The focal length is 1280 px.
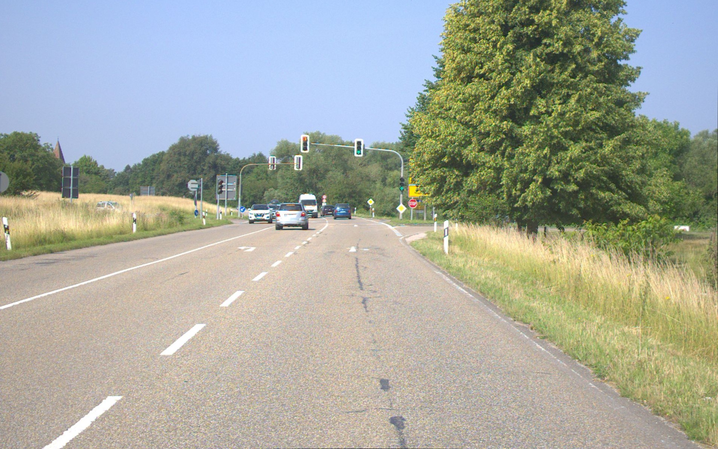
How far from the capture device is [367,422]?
8.85 metres

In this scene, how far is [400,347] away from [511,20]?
129ft

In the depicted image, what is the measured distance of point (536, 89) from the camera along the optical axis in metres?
50.0

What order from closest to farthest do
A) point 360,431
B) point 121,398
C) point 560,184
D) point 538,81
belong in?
point 360,431, point 121,398, point 538,81, point 560,184

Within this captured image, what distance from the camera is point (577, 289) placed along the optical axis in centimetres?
2350

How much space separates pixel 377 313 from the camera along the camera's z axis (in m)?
17.5

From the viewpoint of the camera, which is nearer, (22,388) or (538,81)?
(22,388)

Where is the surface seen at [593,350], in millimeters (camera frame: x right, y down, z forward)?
(2389, 1310, 12932)

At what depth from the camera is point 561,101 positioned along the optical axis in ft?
167

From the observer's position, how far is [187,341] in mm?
13797

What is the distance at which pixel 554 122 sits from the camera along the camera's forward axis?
49062 millimetres

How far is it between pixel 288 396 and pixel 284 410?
577 millimetres

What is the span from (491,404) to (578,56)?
43.1 m

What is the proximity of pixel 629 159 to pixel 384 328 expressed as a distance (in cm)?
3668

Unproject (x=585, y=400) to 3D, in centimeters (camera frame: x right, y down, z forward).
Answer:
(179, 140, 1002)

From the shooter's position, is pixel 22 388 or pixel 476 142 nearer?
pixel 22 388

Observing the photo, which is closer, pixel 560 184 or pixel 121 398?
pixel 121 398

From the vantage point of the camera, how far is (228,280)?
24.2 metres

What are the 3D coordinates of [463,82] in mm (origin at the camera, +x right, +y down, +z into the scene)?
(4347, -5543, 52042)

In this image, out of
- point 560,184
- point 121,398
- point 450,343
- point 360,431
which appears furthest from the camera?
point 560,184

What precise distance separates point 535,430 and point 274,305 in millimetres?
10277

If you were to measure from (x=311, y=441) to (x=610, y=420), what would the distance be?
7.49 ft

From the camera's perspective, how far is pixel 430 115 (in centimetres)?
5396
